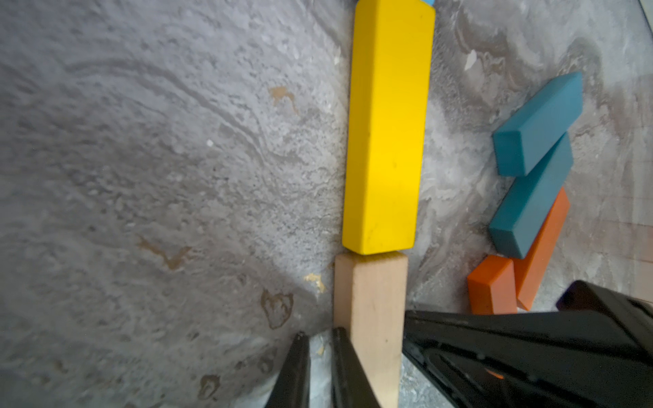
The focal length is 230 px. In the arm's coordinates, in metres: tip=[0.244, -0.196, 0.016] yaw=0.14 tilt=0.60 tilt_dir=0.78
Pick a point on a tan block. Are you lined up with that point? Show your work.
Tan block: pixel (370, 293)
Spot straight below the gripper: (317, 332)
Error right in the picture ≈ 0.015 m
Error up in the picture ≈ 0.020 m
Picture right, in the arm's axes = (cos(yaw), sin(yaw)) = (cos(0.14), sin(0.14)) = (0.990, 0.140)
Picture up, in the arm's axes = (-sin(yaw), cos(yaw)) = (-0.140, 0.990)
Move = error right * picture right + error up * picture up = 0.015 * (0.990, 0.140) + 0.020 * (-0.140, 0.990) = (0.012, 0.022) m
New position = tip + move = (0.244, -0.196) + (0.012, 0.022) = (0.256, -0.174) m
Length of the move = sqrt(0.012^2 + 0.022^2) = 0.025 m
Lined up (within 0.02 m)? 0.025 >= 0.02, so no
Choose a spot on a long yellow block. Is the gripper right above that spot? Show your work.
Long yellow block: pixel (385, 134)
Spot straight below the gripper: (317, 332)
Error right in the picture ≈ 0.020 m
Error up in the picture ≈ 0.077 m
Picture right, in the arm's axes = (cos(yaw), sin(yaw)) = (cos(0.14), sin(0.14)) = (0.990, 0.140)
Picture up, in the arm's axes = (-sin(yaw), cos(yaw)) = (-0.140, 0.990)
Move = error right * picture right + error up * picture up = 0.020 * (0.990, 0.140) + 0.077 * (-0.140, 0.990) = (0.009, 0.079) m
New position = tip + move = (0.244, -0.196) + (0.009, 0.079) = (0.253, -0.117) m
Length of the move = sqrt(0.009^2 + 0.079^2) = 0.080 m
Lined up (within 0.02 m)? 0.080 >= 0.02, so no
